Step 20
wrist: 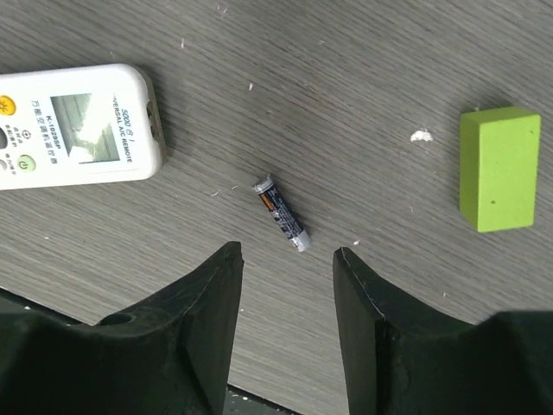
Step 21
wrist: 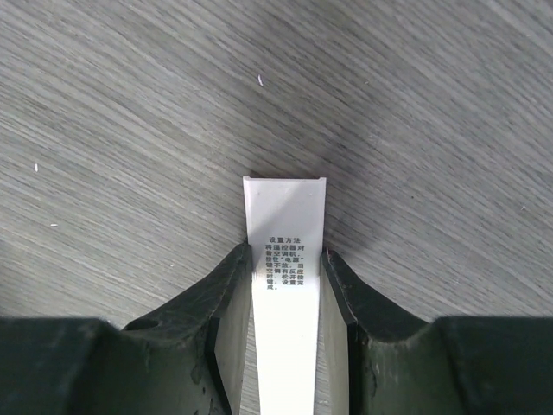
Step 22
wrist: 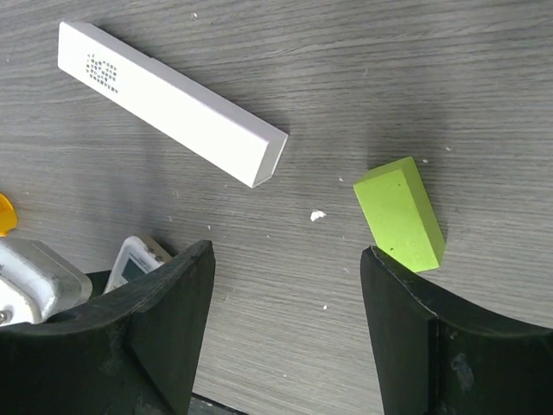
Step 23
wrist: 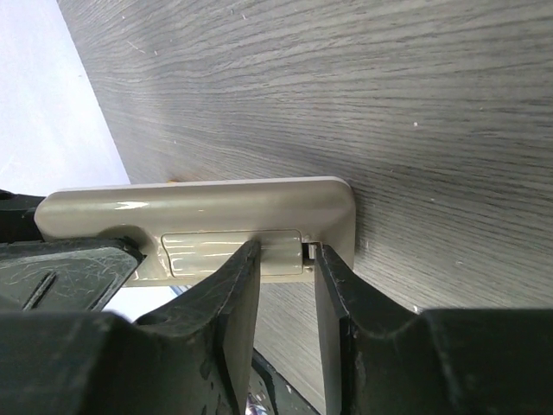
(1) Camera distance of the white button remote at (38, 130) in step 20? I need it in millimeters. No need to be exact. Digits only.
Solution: 163
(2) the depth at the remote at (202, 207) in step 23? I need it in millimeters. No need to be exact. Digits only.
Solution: 148
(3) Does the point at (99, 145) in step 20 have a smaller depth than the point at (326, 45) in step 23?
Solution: Nope.
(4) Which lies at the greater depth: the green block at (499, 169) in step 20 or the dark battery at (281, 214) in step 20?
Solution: dark battery
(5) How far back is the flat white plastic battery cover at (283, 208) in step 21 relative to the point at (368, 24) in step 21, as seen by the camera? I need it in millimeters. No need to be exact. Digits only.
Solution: 29
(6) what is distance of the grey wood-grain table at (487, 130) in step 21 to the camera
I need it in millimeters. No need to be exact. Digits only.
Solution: 120
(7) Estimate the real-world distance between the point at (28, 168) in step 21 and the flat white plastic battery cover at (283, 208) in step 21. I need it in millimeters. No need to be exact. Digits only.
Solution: 94
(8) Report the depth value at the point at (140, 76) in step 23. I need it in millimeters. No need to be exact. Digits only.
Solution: 320
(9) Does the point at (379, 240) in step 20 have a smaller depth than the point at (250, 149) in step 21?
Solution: Nope.
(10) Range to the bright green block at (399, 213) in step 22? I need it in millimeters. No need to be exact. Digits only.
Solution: 167
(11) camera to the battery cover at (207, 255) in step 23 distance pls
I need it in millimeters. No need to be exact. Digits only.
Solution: 156
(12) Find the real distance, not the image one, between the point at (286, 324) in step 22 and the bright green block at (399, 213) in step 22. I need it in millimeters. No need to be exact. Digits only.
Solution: 130
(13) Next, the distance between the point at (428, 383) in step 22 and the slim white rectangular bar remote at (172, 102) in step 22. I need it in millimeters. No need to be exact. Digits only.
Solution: 184
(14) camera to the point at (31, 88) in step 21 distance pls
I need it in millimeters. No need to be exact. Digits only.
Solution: 124
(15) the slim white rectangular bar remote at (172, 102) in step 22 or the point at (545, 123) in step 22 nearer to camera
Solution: point at (545, 123) in step 22
